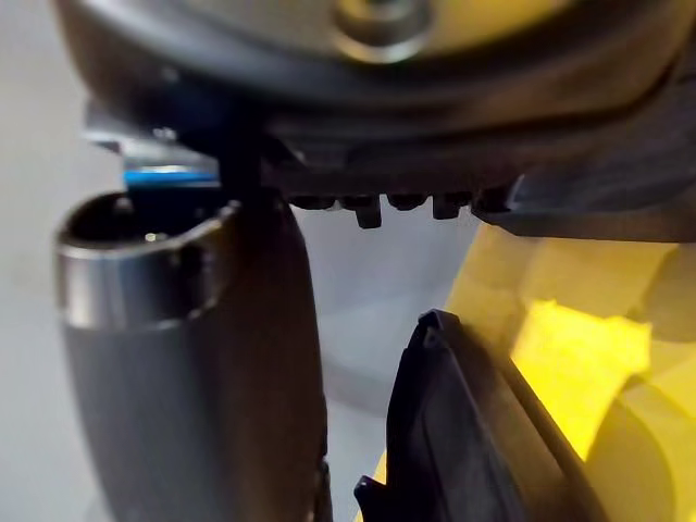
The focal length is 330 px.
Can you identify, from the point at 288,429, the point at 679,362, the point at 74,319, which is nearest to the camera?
the point at 74,319

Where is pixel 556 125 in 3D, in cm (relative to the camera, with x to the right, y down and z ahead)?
(3.3, -2.4, 5.5)

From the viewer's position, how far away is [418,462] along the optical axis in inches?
7.65

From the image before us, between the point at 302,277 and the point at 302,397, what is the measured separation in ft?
0.08

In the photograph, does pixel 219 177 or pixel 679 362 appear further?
pixel 679 362

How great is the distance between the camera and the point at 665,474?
10.3 cm

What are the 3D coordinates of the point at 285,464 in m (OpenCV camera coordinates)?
(-0.013, 0.036, 0.061)

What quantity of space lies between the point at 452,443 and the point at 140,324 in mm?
166

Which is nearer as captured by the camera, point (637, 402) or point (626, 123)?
point (626, 123)

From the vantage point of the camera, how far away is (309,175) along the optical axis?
0.07m

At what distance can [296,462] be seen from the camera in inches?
2.54

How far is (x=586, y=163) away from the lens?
124 mm

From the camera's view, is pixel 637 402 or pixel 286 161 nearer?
pixel 286 161

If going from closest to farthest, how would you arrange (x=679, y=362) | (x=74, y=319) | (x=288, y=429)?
(x=74, y=319)
(x=288, y=429)
(x=679, y=362)

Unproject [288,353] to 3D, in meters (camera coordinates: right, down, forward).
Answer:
(-0.012, 0.016, 0.061)

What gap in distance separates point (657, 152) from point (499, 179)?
0.07 metres

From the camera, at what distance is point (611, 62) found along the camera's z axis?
0.05m

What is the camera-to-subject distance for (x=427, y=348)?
0.25 metres

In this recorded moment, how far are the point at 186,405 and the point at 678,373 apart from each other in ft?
0.50

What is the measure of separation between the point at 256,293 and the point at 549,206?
135mm

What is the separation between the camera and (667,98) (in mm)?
97

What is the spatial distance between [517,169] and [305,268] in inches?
1.86

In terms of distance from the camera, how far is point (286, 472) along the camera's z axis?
0.06 m
